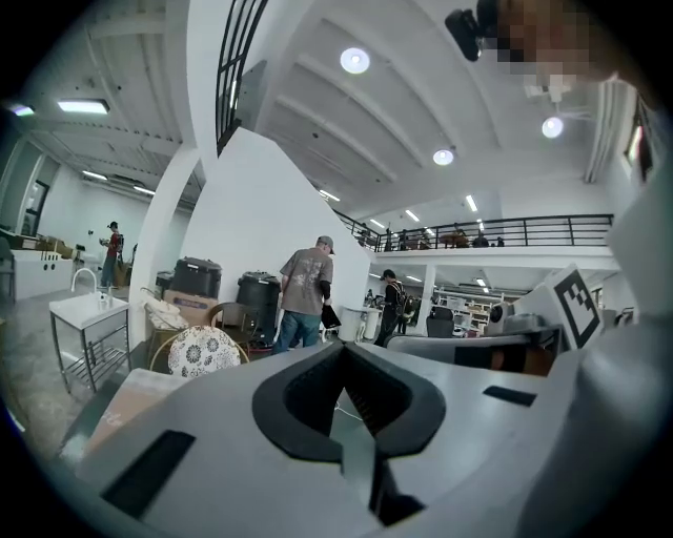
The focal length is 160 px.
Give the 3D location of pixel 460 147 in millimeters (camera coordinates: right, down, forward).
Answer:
(3784, -3762, 3522)

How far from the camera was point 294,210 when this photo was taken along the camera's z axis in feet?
9.459

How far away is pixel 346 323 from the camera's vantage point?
336.2cm

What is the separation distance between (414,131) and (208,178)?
18.136 ft

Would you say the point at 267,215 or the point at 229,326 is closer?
the point at 229,326

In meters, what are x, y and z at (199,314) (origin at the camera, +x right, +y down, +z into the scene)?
(-1.498, 0.507, 1.347)

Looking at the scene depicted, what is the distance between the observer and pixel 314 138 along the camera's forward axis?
4721 mm

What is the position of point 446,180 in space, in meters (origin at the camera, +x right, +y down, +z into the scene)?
(3.919, -3.200, 4.719)

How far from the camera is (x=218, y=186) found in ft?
6.761

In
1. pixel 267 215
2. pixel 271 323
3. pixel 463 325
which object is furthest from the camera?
pixel 463 325

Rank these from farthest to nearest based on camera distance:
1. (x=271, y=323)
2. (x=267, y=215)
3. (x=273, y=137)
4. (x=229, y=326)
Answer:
(x=273, y=137), (x=267, y=215), (x=271, y=323), (x=229, y=326)

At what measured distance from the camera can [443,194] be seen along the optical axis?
16.192 ft

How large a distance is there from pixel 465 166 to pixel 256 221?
6604 mm

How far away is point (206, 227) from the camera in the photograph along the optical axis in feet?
6.606

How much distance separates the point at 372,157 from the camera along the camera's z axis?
5.152 meters

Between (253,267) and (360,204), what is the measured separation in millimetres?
6731

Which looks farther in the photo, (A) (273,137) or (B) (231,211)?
(A) (273,137)

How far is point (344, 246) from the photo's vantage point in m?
3.631

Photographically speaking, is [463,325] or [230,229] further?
[463,325]

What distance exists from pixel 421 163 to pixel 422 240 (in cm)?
285.6

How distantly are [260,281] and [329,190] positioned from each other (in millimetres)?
6872

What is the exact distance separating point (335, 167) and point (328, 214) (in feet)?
12.999

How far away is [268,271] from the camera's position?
2.618 metres
